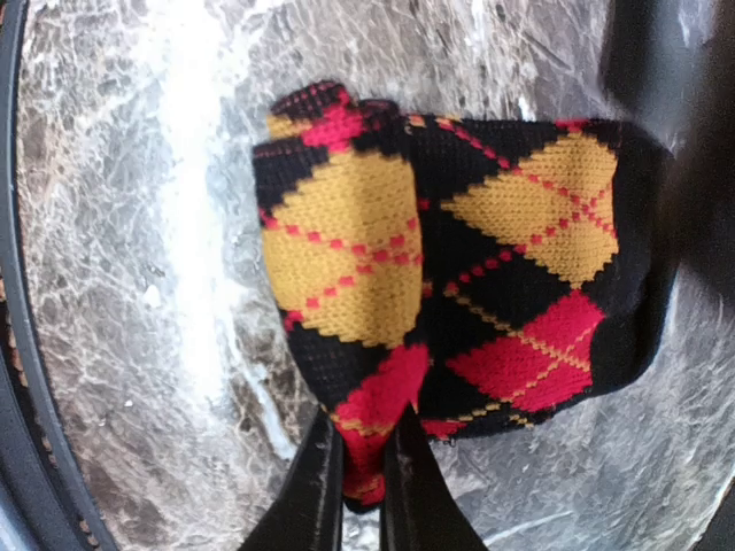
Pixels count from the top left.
Input: Depth reading at the spot at pixel (601, 355)? I need it in mm. A rough figure will do.
Output: Looks like 97mm.
Input: camera to the spot at pixel (196, 235) distance pls
I need it in mm. A rough figure will do.
Output: 87mm or so.
Input: Find the distance between the spot at pixel (349, 464) and the camera. I need it in mm. A rough figure will do.
Output: Its depth is about 71mm.
Input: 50mm: is the spot at pixel (247, 450) farther than that from the camera? Reply YES or NO.
Output: YES.
Input: Which is more close to camera, the spot at pixel (90, 447) or the spot at pixel (493, 146)?
Output: The spot at pixel (493, 146) sits closer.
